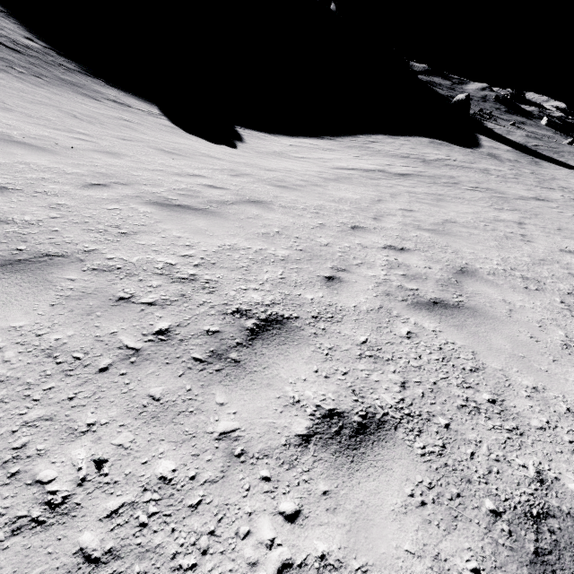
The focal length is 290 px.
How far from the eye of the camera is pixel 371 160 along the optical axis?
65.9 ft

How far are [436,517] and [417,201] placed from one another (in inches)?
425

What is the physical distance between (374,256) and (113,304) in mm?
3791

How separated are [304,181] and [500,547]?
9.49 m

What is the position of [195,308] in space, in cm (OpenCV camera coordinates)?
(-80, 19, 251)

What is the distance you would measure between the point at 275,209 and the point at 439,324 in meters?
3.83

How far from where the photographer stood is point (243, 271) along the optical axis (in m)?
3.29

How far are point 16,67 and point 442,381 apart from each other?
22.1 metres

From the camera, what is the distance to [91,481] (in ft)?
4.43

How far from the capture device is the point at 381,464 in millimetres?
1739

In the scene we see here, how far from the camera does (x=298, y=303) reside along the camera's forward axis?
298 centimetres

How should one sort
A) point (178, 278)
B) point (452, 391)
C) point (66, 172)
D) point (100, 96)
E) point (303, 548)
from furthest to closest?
point (100, 96) > point (66, 172) > point (178, 278) > point (452, 391) > point (303, 548)

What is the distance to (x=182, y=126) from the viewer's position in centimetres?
1653

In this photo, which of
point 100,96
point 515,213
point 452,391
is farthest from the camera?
point 100,96

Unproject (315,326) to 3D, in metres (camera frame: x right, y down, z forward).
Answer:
(0.27, 0.37, 2.74)

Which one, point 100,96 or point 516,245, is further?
point 100,96

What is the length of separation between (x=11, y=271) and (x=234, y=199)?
13.1 ft

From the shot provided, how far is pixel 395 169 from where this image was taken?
59.0 ft

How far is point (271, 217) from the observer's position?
17.4ft

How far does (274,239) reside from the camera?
14.4 ft

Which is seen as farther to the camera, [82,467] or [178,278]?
[178,278]

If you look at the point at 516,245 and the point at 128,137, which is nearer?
the point at 516,245

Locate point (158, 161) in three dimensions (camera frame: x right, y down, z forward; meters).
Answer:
(-3.42, -3.32, 7.62)
